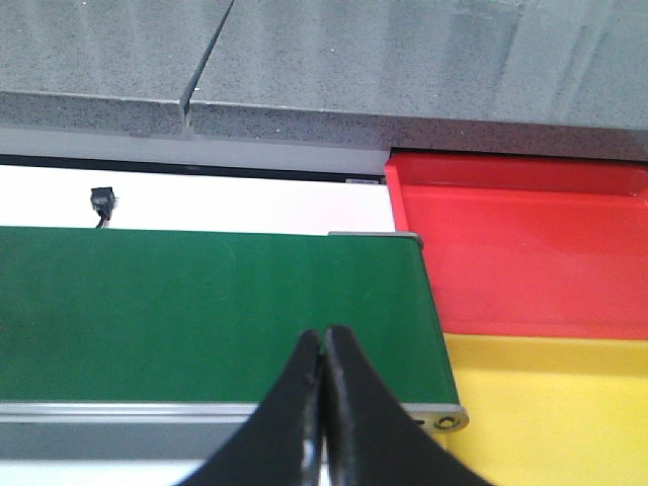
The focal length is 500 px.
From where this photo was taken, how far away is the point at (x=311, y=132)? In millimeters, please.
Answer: about 531 mm
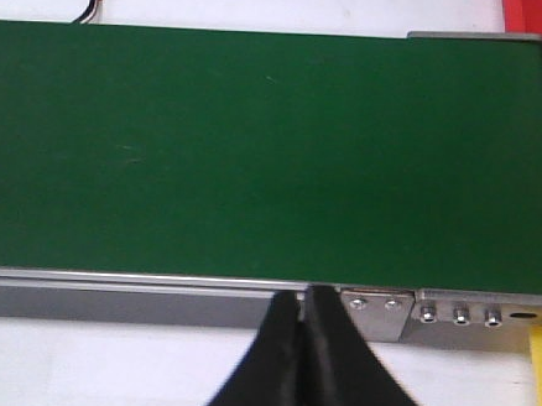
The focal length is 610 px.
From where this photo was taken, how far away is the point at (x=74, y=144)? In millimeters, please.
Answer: about 312 mm
